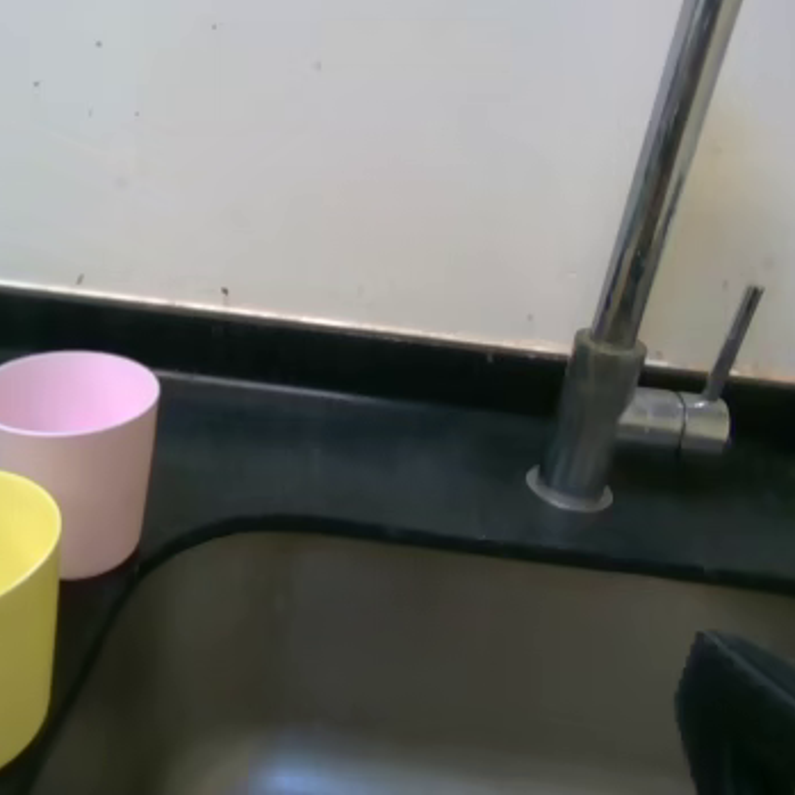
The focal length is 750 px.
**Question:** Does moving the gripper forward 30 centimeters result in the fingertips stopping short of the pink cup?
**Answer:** no

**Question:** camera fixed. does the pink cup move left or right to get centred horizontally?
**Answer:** right

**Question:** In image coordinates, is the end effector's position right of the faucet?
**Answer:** no

